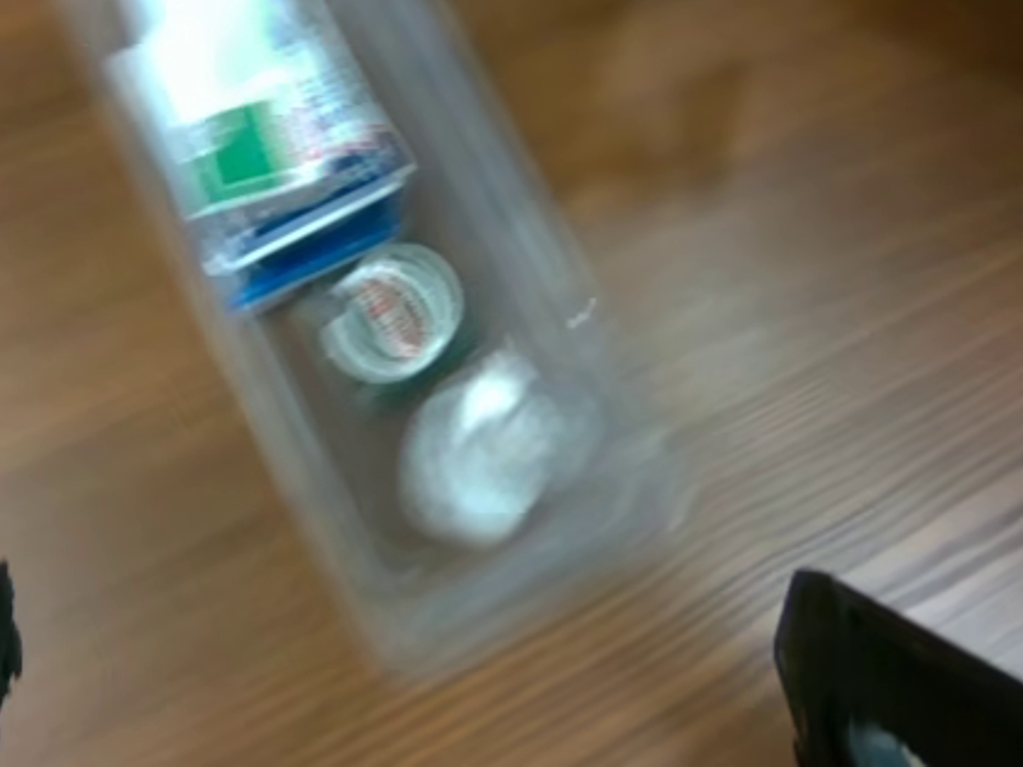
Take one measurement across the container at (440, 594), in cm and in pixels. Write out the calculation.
True size: about 19.2 cm
Opposite edges: (204, 326), (531, 167)
Size in the image = sqrt((531 - 204)^2 + (326 - 167)^2) = 364 px
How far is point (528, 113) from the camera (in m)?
0.437
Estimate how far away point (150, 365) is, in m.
0.376
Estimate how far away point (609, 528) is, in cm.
39.2
